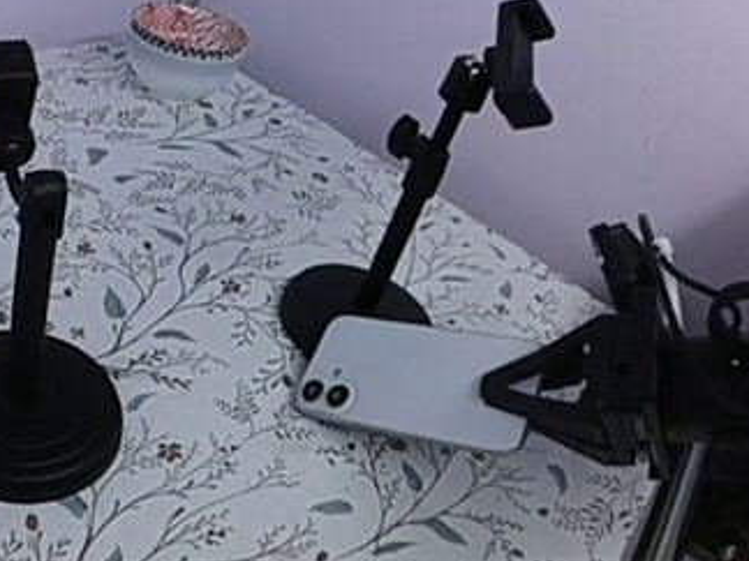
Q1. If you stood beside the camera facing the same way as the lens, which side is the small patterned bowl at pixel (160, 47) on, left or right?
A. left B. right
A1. A

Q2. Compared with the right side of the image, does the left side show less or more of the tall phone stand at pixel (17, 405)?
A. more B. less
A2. A

